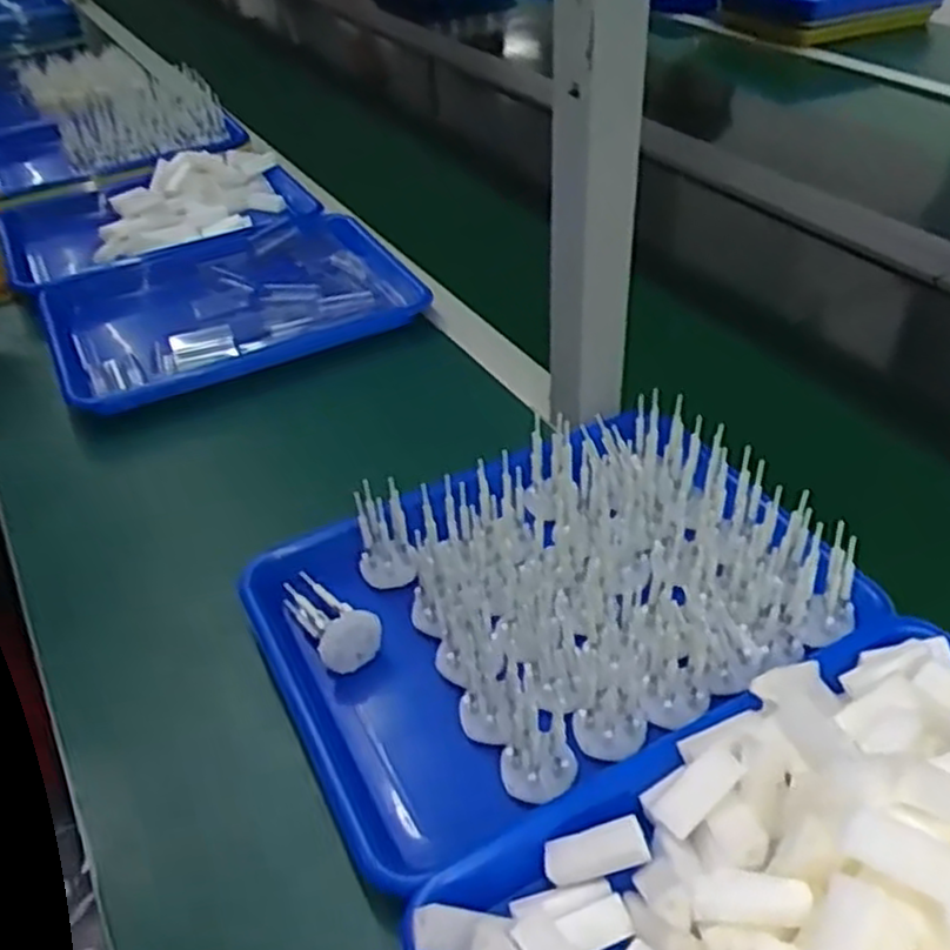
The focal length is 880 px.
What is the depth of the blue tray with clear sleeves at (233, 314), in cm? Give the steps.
Opposite edges: (58, 383), (418, 278)
Physical span ≈ 36.5 cm
Span in pixels = sqrt((418 - 58)^2 + (383 - 278)^2) = 375 px
Distance = focal length * physical span / span in pixels = 880 * 36.5 / 375 = 85.7 cm
